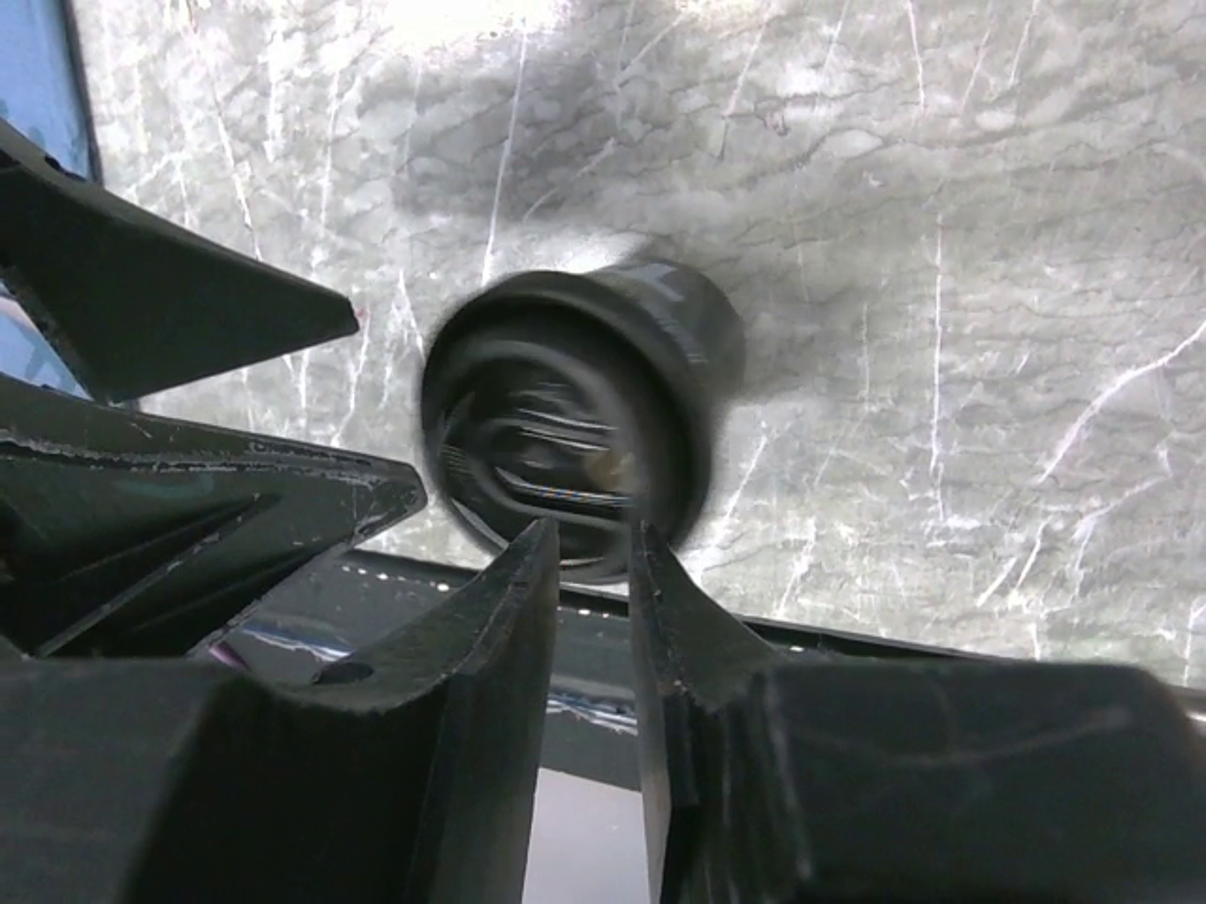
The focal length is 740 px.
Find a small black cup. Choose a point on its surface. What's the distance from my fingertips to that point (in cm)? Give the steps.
Where the fingertips would meet: pixel (590, 539), depth ≈ 14.9 cm
Small black cup: pixel (575, 390), depth ≈ 17.7 cm
Ahead = object depth − fingertip depth = 17.7 − 14.9 = 2.8 cm
Right of the fingertips ≈ -0.5 cm
Down from the fingertips ≈ -3.2 cm
Total distance = √(ahead² + right² + down²) = √(2.8² + (-0.5)² + (-3.2)²) = 4.3 cm
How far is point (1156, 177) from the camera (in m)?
0.203
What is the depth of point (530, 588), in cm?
11.6
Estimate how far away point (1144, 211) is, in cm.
20.8
